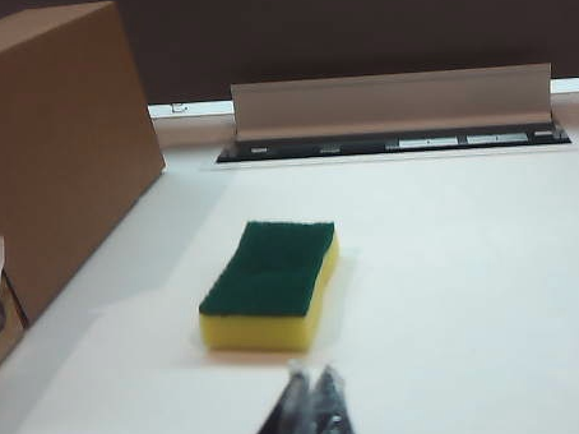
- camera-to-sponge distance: 14.3 inches
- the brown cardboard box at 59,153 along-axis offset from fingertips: 12.2 inches
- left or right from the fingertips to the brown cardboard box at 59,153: left
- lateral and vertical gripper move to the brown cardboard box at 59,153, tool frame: left by 9.2 inches, down by 5.9 inches
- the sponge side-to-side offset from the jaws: left by 2.5 inches
